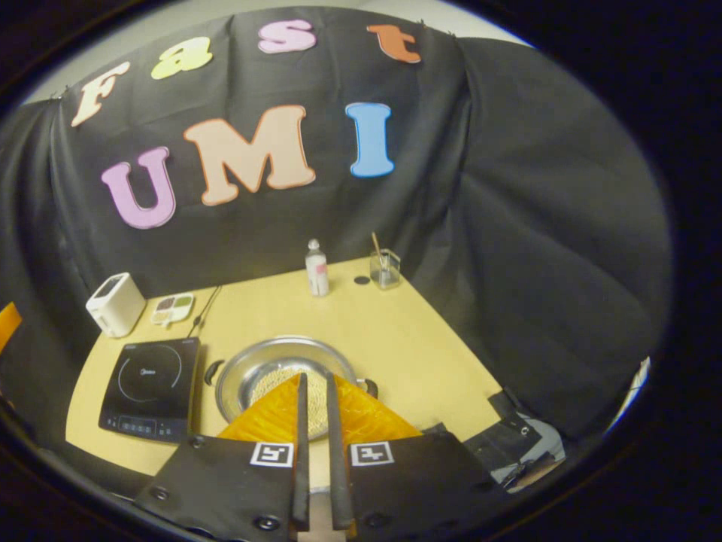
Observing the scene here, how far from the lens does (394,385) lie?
0.456 metres

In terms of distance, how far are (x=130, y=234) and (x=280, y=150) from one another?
0.564 metres

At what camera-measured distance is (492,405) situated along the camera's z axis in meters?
0.378

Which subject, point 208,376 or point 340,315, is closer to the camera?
point 208,376

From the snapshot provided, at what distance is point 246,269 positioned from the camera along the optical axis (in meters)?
0.790

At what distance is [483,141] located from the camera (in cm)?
78.4

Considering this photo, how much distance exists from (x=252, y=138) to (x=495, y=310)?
114.7 centimetres

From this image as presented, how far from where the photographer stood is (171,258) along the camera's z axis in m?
0.601

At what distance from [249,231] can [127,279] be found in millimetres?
490

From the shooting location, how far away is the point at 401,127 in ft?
2.427

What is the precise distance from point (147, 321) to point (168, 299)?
0.125 meters

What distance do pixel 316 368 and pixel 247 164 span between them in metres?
0.663

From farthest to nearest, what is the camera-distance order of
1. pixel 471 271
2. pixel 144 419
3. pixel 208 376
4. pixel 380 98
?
pixel 471 271 > pixel 380 98 > pixel 208 376 > pixel 144 419

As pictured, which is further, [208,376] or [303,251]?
[303,251]

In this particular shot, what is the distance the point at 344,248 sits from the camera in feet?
3.071

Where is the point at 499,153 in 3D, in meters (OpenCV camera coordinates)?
(0.586, -0.526, 0.745)

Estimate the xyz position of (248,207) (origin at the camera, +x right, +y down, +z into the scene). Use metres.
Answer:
(-0.346, -0.233, 0.675)

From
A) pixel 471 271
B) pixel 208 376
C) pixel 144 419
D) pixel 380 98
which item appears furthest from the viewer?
pixel 471 271

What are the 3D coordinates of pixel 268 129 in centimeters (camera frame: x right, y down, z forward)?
(-25.1, -48.6, 56.6)

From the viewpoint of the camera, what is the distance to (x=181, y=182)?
508 millimetres

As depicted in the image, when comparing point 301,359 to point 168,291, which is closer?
point 301,359

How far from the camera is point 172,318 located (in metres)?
0.581

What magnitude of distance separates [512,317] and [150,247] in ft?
4.430
